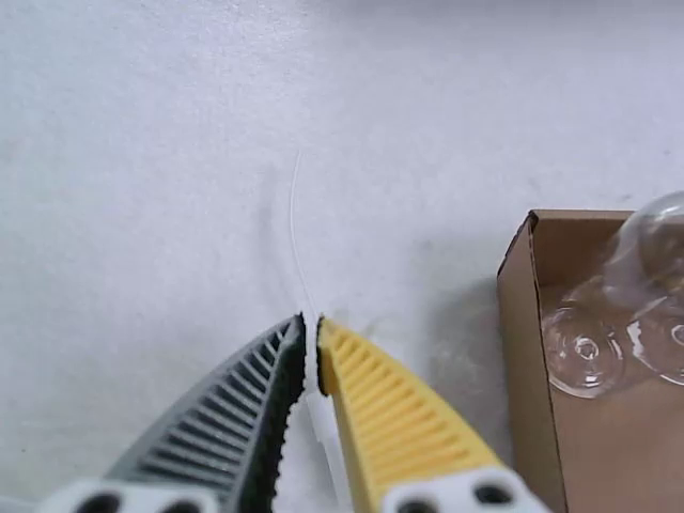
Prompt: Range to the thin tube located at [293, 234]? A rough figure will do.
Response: It's 0.22 metres away.

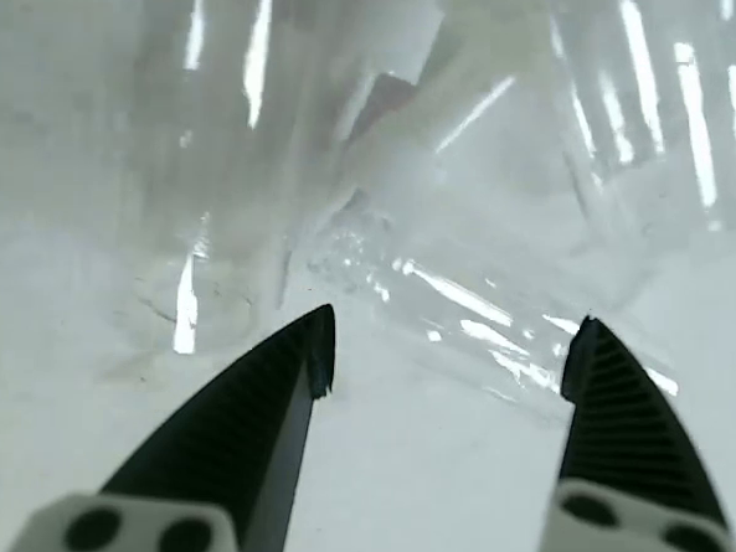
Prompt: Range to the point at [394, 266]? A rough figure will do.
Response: It's 0.18 metres away.

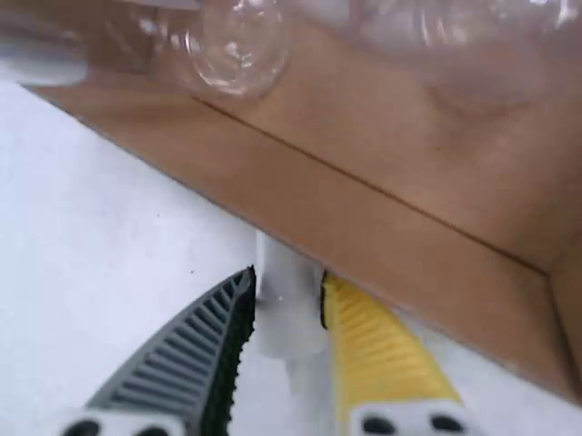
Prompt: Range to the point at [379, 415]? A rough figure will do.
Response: It's 0.08 metres away.

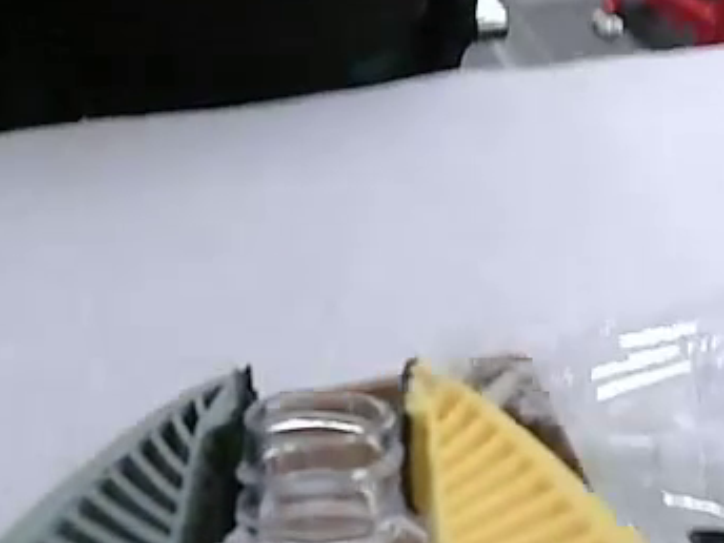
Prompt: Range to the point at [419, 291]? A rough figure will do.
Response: It's 0.46 metres away.

